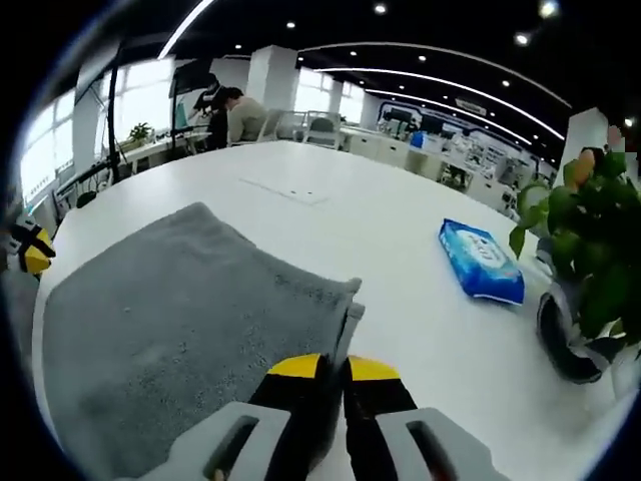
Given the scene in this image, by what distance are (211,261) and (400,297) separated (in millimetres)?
203

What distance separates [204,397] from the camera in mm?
97

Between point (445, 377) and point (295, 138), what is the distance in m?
2.88

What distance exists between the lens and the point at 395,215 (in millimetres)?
372

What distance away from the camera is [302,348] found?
139mm

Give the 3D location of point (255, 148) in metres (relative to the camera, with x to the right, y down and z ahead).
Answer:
(-0.324, -0.472, 0.809)

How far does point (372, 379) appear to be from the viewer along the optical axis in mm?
80

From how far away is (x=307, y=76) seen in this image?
3828 millimetres

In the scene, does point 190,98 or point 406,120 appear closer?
point 190,98

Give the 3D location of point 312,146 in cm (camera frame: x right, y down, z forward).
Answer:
(-8.0, -53.3, 93.6)

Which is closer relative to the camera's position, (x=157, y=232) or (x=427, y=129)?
(x=157, y=232)

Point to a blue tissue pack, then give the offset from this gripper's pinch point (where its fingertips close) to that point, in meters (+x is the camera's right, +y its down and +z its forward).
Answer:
[481,264], offset (0.184, -0.045, 0.094)

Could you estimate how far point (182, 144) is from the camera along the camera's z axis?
5.057 feet

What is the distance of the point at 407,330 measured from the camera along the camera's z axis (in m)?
0.17

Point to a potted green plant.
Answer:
(586, 250)

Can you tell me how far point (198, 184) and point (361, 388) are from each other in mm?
512

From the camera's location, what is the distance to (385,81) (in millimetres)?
4301

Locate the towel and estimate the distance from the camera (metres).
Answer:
[180, 331], 0.130 metres

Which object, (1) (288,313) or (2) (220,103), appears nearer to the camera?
(1) (288,313)

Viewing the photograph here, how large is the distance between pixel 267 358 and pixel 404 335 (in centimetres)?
11.6
